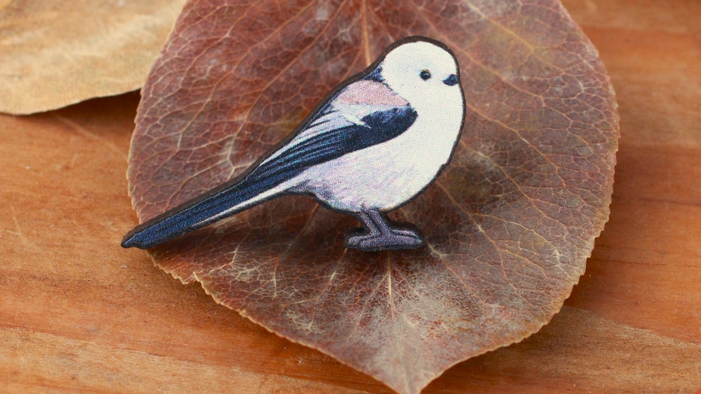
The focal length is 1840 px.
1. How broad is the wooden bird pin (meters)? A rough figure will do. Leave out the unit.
0.02
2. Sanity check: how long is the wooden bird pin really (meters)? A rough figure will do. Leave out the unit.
0.05
